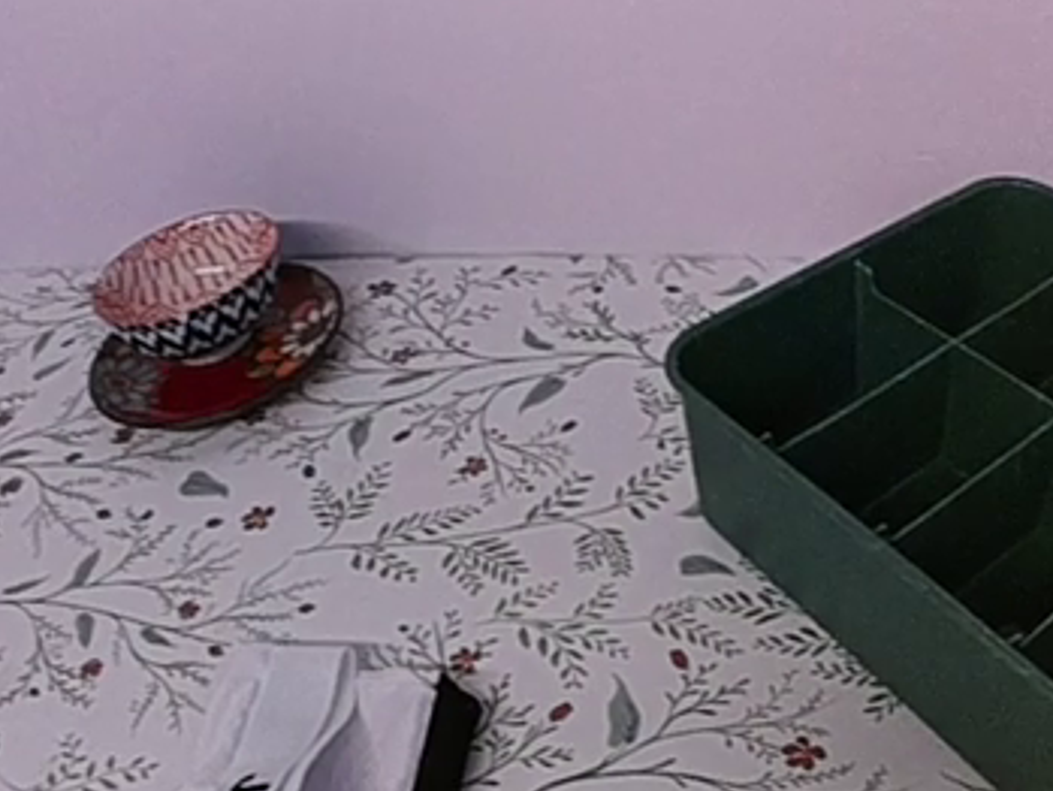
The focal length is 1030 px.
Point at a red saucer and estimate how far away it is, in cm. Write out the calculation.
Pixel: (140, 387)
Edge pixels: (96, 408), (342, 306)
Apparent span = √((342 - 96)² + (408 - 306)²) = 266 px
Physical span ≈ 15.5 cm
Distance from the camera = focal length × physical span / apparent span = 1030 × 15.5 / 266 = 60.0 cm
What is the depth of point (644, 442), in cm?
48.4
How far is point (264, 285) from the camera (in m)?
0.548
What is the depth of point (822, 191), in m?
0.557
